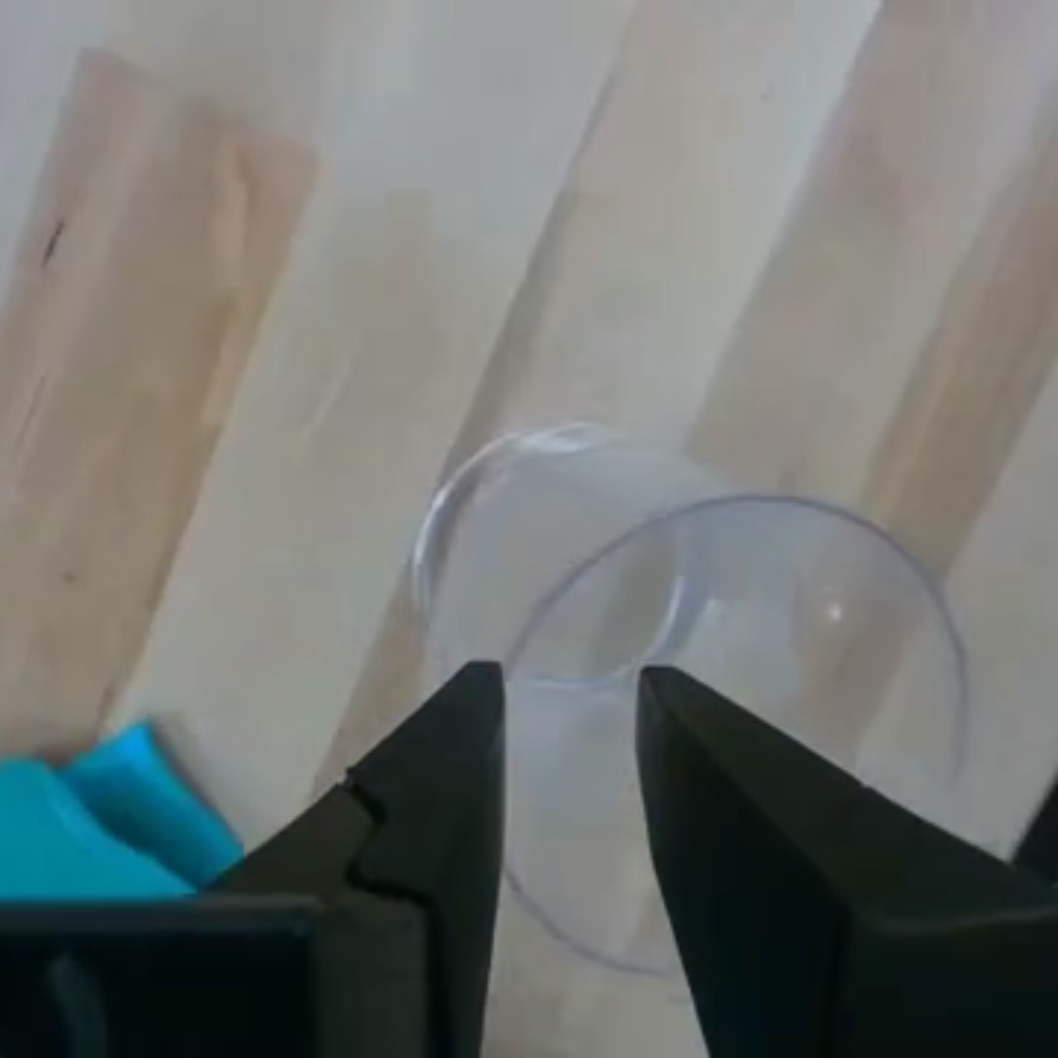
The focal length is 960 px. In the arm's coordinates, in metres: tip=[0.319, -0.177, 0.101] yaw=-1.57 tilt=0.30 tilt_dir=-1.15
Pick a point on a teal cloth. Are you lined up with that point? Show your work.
Teal cloth: pixel (83, 833)
Where the gripper would land: (411, 528)
Error right in the picture ≈ -0.070 m
Error up in the picture ≈ -0.057 m
Picture right, in the arm's axes = (cos(yaw), sin(yaw)) = (cos(-1.57), sin(-1.57)) = (0.001, -1.000)
Picture up, in the arm's axes = (-sin(yaw), cos(yaw)) = (1.000, 0.001)
Move = error right · picture right + error up · picture up = -0.070 · (0.001, -1.000) + (-0.057) · (1.000, 0.001) = (-0.057, 0.070) m
Goal = tip + move = (0.319, -0.177) + (-0.057, 0.070) = (0.262, -0.107) m
Distance to move = √((-0.057)² + 0.070²) = 0.090 m
Lined up (within 0.02 m)? 0.090 ≥ 0.02, so no
